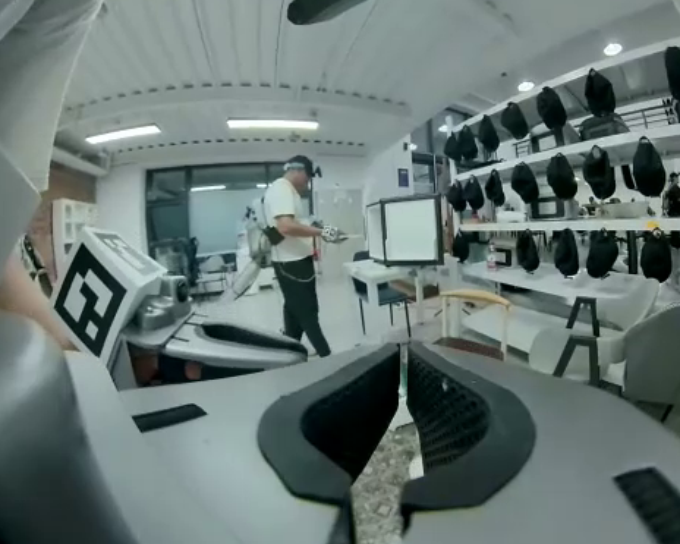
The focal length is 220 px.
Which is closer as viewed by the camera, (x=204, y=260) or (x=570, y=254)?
(x=570, y=254)

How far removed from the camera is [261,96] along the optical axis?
2293 millimetres

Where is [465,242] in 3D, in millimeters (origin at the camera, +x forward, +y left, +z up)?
(1562, -982, 216)

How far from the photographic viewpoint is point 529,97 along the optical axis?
74.6cm

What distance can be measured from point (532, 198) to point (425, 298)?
2058 millimetres

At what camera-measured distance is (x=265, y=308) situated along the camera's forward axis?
347.2 cm

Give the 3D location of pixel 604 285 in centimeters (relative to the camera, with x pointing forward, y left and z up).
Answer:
(69.1, -141.3, -14.3)

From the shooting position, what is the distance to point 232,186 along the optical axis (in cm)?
438.8

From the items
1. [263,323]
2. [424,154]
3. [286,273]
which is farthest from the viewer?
[424,154]

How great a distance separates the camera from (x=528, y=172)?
882mm

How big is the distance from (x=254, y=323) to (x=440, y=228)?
261.5 cm

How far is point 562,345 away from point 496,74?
2600mm

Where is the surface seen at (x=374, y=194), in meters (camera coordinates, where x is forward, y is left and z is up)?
(4.741, -0.727, 1.731)

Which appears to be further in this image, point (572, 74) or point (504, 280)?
point (504, 280)

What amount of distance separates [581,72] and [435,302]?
267.3 centimetres

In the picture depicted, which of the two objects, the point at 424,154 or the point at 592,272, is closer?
the point at 592,272

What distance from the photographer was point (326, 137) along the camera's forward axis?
399.0cm

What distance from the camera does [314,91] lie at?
2.390 m

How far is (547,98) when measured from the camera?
0.617m

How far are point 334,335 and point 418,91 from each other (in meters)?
3.250

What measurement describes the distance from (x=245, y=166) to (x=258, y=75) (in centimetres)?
251.6

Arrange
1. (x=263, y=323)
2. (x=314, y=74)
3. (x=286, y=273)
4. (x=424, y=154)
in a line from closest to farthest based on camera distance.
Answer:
(x=286, y=273)
(x=314, y=74)
(x=263, y=323)
(x=424, y=154)

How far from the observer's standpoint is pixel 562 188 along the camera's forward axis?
0.713 meters
